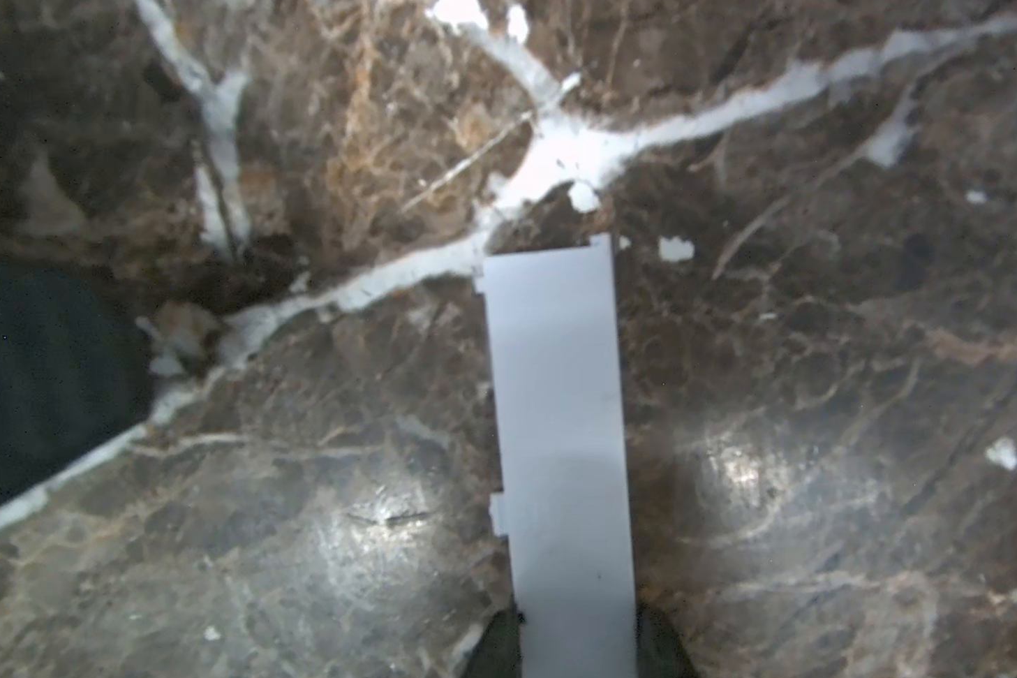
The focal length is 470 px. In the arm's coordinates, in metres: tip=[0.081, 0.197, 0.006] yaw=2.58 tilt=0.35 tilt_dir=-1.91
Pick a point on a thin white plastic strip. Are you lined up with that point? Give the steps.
Thin white plastic strip: at (562, 510)
Going straight down, the gripper lands at: (580, 616)
Gap right in the image ≈ -0.004 m
Gap up in the image ≈ 0.021 m
Image right, in the arm's axes = (cos(yaw), sin(yaw)) = (cos(2.58), sin(2.58)) = (-0.846, 0.533)
Image up, in the arm's axes = (-sin(yaw), cos(yaw)) = (-0.533, -0.846)
Move = gap right × image right + gap up × image up = -0.004 × (-0.846, 0.533) + 0.021 × (-0.533, -0.846) = (-0.008, -0.020) m
Target = tip + move = (0.081, 0.197) + (-0.008, -0.020) = (0.073, 0.177) m
Length of the move = √((-0.008)² + (-0.020)²) = 0.022 m
Lined up (within 0.02 m)? 0.022 ≥ 0.02, so no
